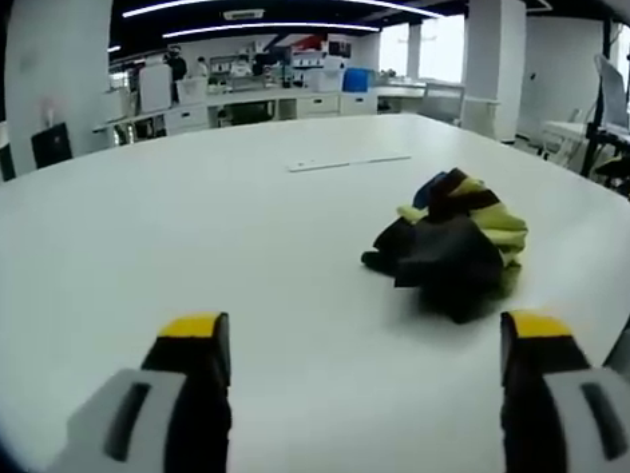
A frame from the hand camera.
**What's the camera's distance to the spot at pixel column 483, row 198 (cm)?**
25.4 cm

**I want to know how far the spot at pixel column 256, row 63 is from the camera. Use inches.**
209.7 in

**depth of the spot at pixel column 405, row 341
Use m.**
0.221 m

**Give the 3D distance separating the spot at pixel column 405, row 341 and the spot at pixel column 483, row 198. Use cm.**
16.6 cm

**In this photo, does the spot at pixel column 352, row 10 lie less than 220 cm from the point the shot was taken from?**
no

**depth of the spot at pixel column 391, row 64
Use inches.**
231.7 in

